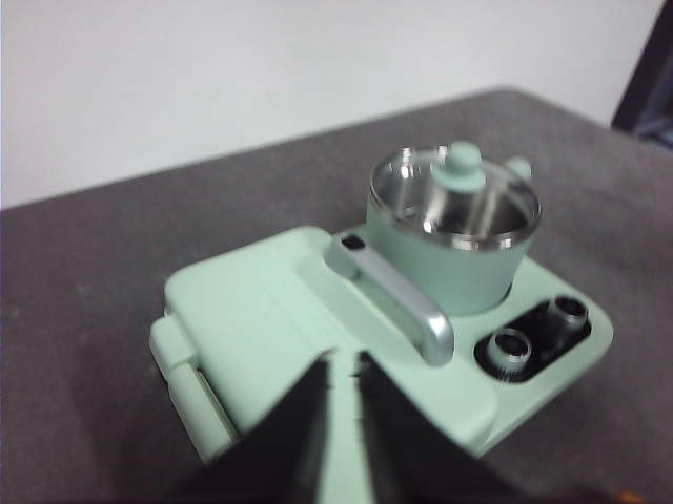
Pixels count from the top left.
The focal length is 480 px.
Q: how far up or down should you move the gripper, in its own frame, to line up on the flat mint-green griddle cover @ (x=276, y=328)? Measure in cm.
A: down by 11.6
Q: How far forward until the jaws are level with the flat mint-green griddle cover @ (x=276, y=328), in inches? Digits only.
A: 8.9
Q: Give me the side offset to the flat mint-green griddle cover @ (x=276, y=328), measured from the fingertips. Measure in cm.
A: left by 5.5
